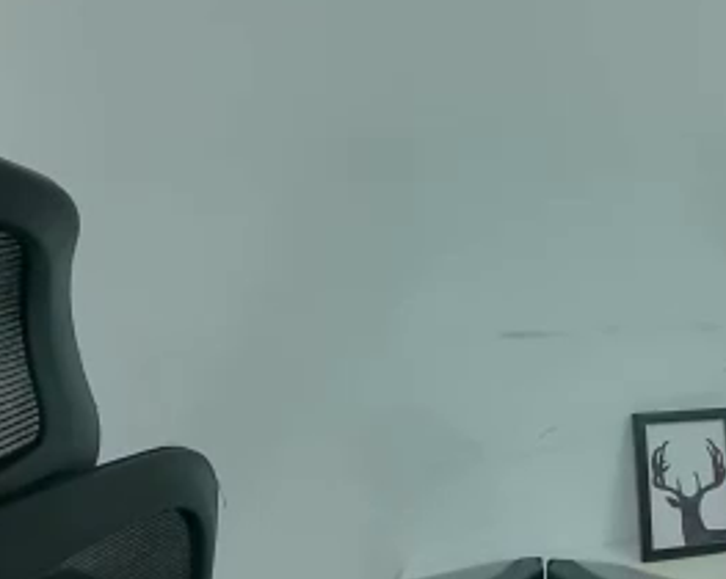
Is the surface at (x=592, y=505) or the surface at (x=484, y=89) the nearer one?
Answer:
the surface at (x=592, y=505)
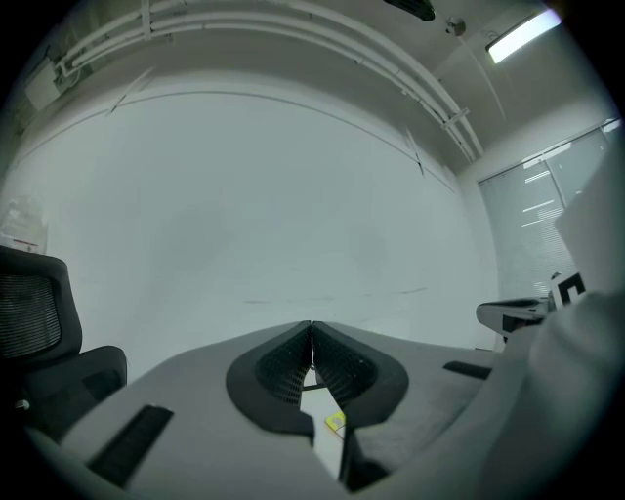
Is the surface at (x=184, y=257) or the surface at (x=210, y=137) the nearer one?
Answer:
the surface at (x=184, y=257)
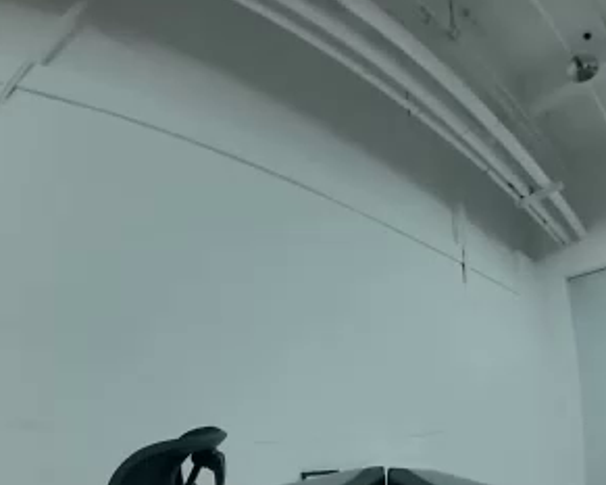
Is the surface at (x=180, y=67) or the surface at (x=236, y=230) the nearer one?
Answer:
the surface at (x=236, y=230)
